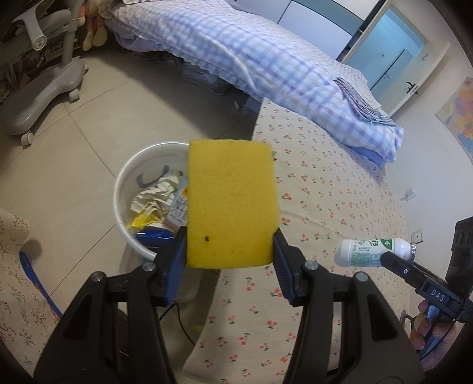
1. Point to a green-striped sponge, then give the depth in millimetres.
no green-striped sponge in this image
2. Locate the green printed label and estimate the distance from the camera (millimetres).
370,251, 158 millimeters
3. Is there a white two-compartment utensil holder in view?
no
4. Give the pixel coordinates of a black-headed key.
black-headed key not visible
